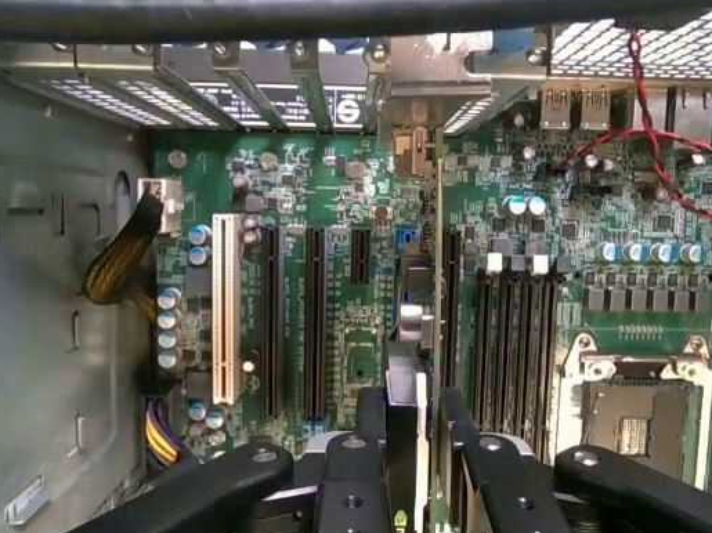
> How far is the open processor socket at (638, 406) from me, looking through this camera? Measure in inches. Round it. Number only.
10
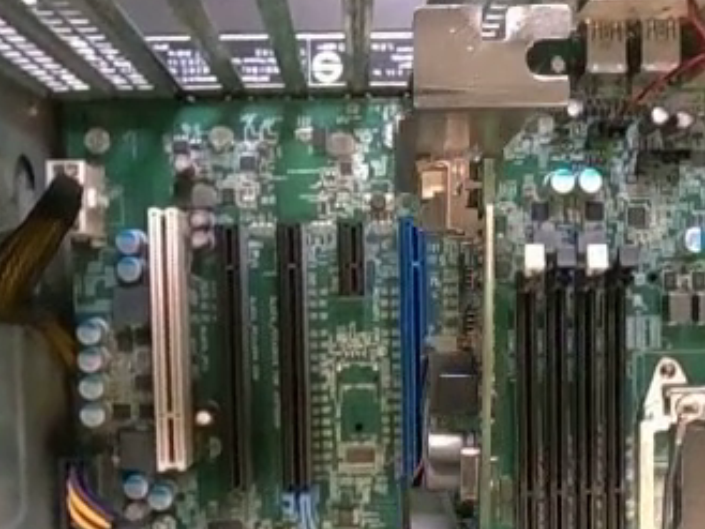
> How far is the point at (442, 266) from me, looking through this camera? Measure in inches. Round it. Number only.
11
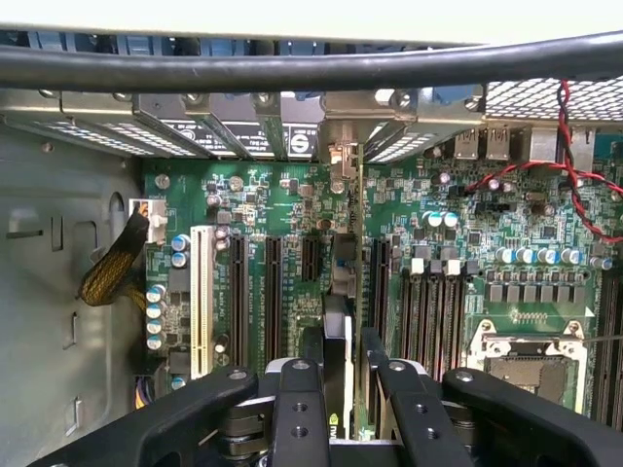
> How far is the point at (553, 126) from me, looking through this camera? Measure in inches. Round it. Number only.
8
